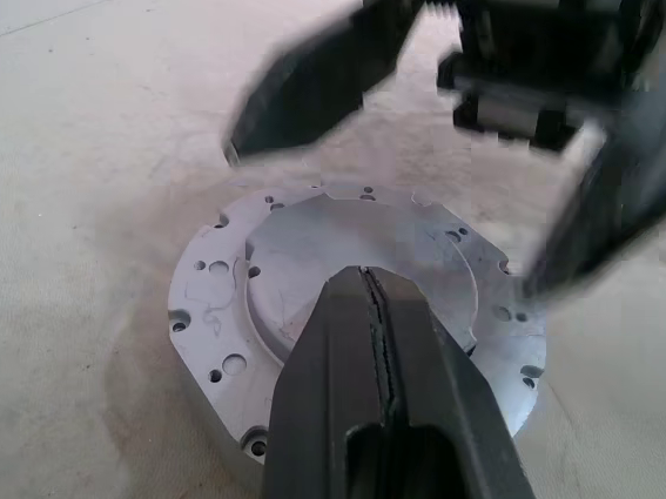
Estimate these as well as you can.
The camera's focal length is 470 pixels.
Order the surface at (18, 26) and the surface at (71, 281) by distance to the camera: which is closest?
Answer: surface at (71, 281)
Order the lid at (344, 236) and the surface at (268, 376) by distance to the camera: which is closest?
Answer: surface at (268, 376)
Order the surface at (102, 21) and the surface at (159, 463) by distance to the camera: which is closest?
Answer: surface at (159, 463)
Can you tell how far the surface at (484, 8) is from the camera? [centimeters] Roughly is fine.
Answer: 12
What's the 3D distance the lid at (344, 236) to the surface at (102, 21)? [centimeters] Roughly is fine.
Answer: 24
In this photo, does the surface at (129, 424) lie less than 5.1 cm from the point the shot was taken from?
Answer: no
Say how far the surface at (71, 281) is from the surface at (18, 26). [centimeters] Roughly is fine.
Answer: 20
Can you estimate how far the surface at (268, 376) is from the surface at (129, 424)? [centimeters] Roughly is fine.
Answer: 4
